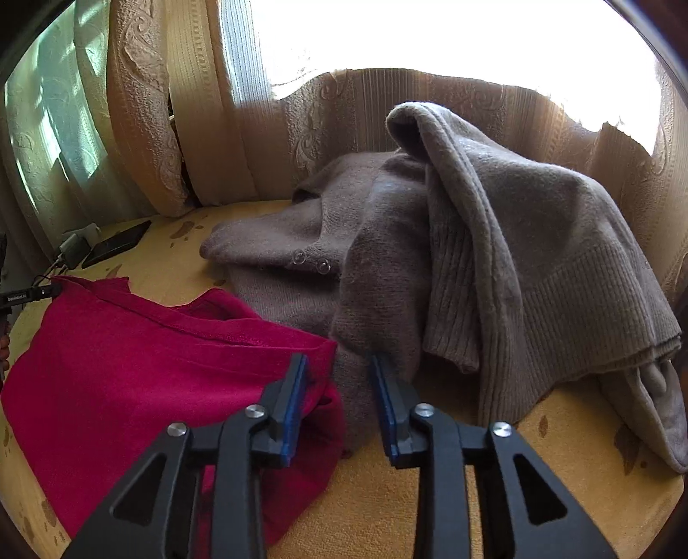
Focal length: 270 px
(1) What's the depth to the surface at (270, 489)?
Solution: Approx. 0.095 metres.
(2) i need the depth for the surface at (431, 309)
Solution: Approx. 0.126 metres.
(3) How long would a straight line from the surface at (336, 492) to the surface at (534, 324) be?
Solution: Approx. 0.149 metres.
(4) Give an estimate of the distance between the surface at (192, 152) and the surface at (270, 489).
Solution: Approx. 0.366 metres.
(5) For this photo, is the surface at (223, 202) or the surface at (192, 152) closer to the camera?
Solution: The surface at (192, 152).
(6) Find the depth of the surface at (336, 492).
Solution: Approx. 0.110 metres.
(7) The surface at (431, 309) to the surface at (440, 276), how far?
Solution: Approx. 0.017 metres.
(8) What depth would a depth sensor at the camera report for the surface at (440, 276)?
Solution: Approx. 0.126 metres.
